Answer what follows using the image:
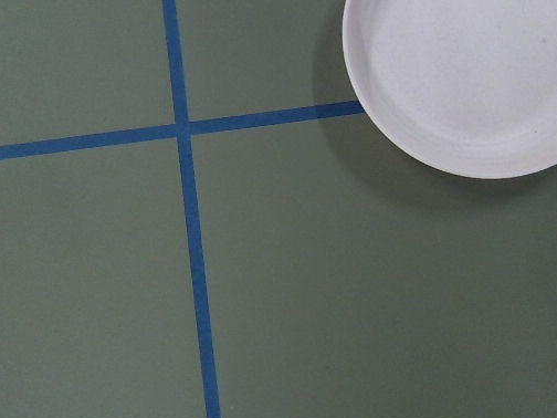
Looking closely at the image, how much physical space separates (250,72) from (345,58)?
70 mm

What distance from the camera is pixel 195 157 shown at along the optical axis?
0.374 m

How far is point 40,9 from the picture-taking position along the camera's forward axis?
0.380m

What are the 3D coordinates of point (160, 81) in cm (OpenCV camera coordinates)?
(-8.6, -9.3, 37.7)

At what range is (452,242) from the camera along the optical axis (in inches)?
14.54

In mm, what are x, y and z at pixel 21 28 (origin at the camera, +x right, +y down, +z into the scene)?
(-189, -133, 379)

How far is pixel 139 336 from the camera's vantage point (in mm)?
368

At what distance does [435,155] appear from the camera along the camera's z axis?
0.356m

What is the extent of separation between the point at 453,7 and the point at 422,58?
44 millimetres

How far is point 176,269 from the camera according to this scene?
370mm

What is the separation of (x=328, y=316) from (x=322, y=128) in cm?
13.6

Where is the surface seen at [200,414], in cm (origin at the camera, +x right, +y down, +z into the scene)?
(-5.6, 14.6, 36.4)

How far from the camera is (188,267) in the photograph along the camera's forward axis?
37.0 cm

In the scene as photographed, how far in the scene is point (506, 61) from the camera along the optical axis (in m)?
0.371

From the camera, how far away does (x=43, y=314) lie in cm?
36.9

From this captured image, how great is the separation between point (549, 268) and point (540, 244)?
1.8 centimetres

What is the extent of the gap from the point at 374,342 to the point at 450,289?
0.219 ft

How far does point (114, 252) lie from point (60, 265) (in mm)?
40
